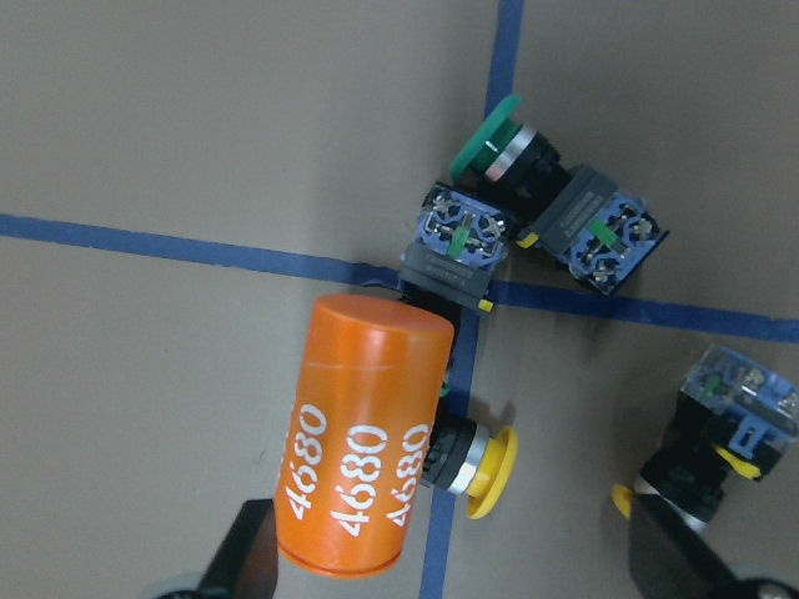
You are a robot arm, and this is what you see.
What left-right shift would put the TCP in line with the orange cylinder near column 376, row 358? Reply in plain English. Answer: My estimate is 2.0 centimeters left.
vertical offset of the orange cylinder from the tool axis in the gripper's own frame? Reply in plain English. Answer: 3.9 centimeters up in the tool frame.
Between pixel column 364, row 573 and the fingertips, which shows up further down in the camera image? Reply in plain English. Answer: Pixel column 364, row 573 is further down in the camera image.
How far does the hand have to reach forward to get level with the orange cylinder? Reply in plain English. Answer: Close to 1.4 centimeters.
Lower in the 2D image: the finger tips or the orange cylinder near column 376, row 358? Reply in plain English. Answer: In the 2D image, the finger tips appear lower than the orange cylinder near column 376, row 358.
